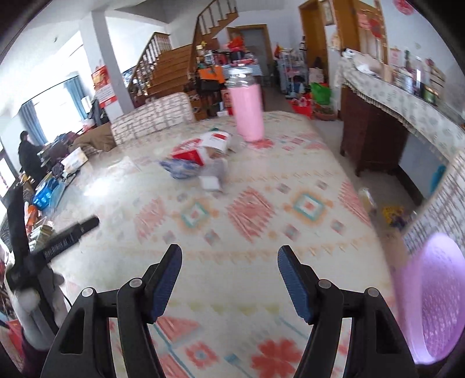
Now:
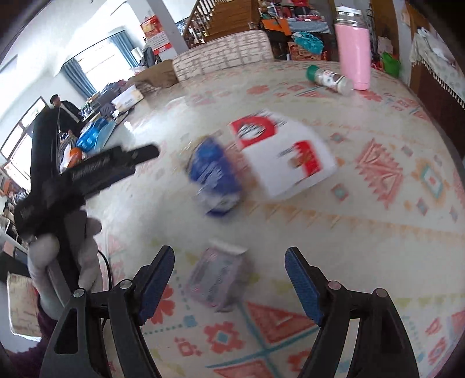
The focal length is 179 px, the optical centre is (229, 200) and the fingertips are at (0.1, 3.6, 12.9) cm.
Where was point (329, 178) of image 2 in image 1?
[205, 227]
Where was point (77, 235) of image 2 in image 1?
[48, 287]
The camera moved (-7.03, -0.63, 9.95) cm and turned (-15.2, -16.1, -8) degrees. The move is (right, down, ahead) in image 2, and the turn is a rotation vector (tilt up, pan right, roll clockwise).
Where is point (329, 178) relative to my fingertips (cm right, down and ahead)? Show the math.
In image 1: (205, 227)
Lens distortion: too large to triangulate
Estimated depth ≈ 17.4 cm
Right of the camera ≈ 11.1 cm
Down from the camera ≈ -2.5 cm
Offset = (right, down, depth) - fingertips = (11.1, -2.5, 17.4) - (0.1, 3.6, 12.9) = (11.0, -6.1, 4.5) cm
Between the fingers? no
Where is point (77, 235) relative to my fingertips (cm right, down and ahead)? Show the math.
In image 1: (48, 287)
Lens distortion: too large to triangulate
Estimated depth ≈ 12.4 cm
Right of the camera ≈ -14.8 cm
Down from the camera ≈ 3.4 cm
Offset = (right, down, depth) - fingertips = (-14.8, 3.4, 12.4) - (0.1, 3.6, 12.9) = (-14.9, -0.2, -0.5) cm
Between the fingers? no
